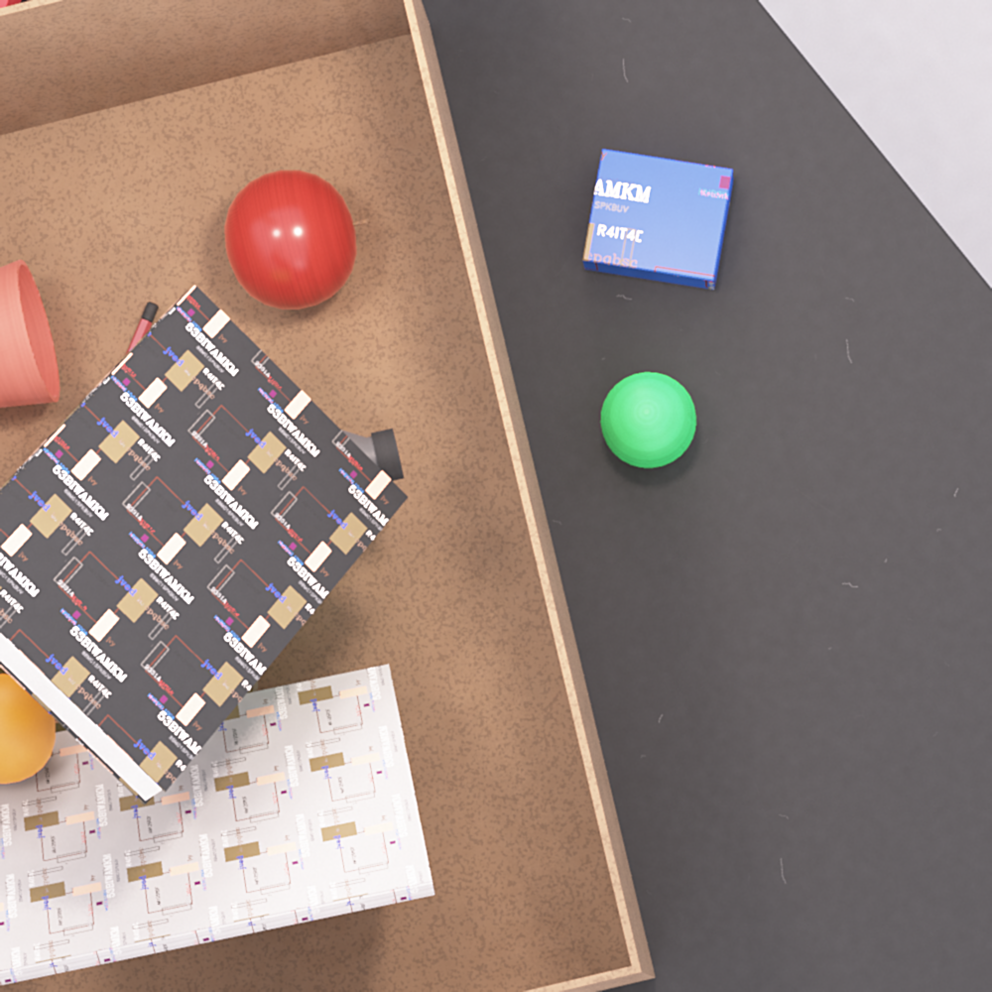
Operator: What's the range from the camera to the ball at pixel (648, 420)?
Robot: roughly 2.03 m
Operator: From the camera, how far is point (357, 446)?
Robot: roughly 1.95 m
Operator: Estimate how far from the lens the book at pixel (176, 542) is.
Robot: roughly 1.86 m
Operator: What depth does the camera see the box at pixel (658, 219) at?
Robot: roughly 2.08 m
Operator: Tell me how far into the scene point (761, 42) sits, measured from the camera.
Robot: roughly 2.12 m
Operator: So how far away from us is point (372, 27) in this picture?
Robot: roughly 2.11 m
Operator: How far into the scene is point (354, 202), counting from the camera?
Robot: roughly 2.12 m
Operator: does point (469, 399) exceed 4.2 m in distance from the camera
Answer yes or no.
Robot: no
